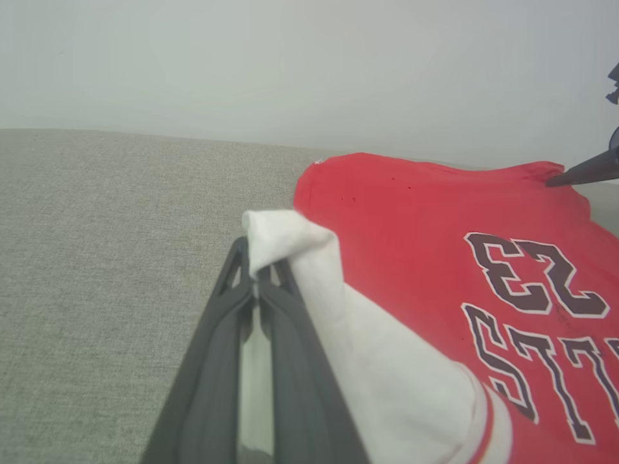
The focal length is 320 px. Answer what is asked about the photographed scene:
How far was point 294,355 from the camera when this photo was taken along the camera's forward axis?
0.065 meters

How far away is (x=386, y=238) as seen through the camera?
0.268 meters

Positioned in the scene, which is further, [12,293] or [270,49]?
[270,49]

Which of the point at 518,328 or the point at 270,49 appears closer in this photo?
the point at 518,328

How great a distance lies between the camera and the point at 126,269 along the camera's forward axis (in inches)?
7.62

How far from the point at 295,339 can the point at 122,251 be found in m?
0.187

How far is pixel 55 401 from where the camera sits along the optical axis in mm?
133

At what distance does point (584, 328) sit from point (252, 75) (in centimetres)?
50.3

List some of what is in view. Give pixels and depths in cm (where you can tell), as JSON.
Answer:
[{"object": "sleeve", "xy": [324, 297]}, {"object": "pale wall", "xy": [182, 58], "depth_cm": 46.3}]

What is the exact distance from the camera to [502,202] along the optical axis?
1.151 feet

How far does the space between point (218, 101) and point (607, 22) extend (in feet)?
2.176

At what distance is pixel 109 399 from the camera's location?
0.459ft

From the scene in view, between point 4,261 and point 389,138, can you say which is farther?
point 389,138

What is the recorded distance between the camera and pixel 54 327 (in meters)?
0.157

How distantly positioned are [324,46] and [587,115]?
0.544 metres

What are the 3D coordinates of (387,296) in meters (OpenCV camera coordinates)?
(0.051, 0.043, 0.218)

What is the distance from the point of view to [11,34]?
396 mm

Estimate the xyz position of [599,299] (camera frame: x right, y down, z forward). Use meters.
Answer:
(0.220, 0.052, 0.257)
